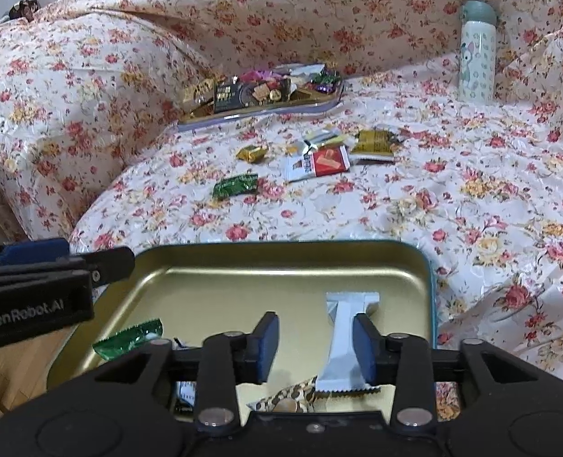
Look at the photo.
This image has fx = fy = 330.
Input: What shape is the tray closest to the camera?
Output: It is a rectangle with rounded corners.
Input: Is point (46, 214) at a shallower depth than the gold tin near (219, 278)?
Output: no
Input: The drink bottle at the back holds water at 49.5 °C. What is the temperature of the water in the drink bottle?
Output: 49.5 °C
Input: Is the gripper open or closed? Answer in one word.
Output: Open
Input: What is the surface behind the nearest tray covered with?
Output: It is covered with a white cloth that has a floral print.
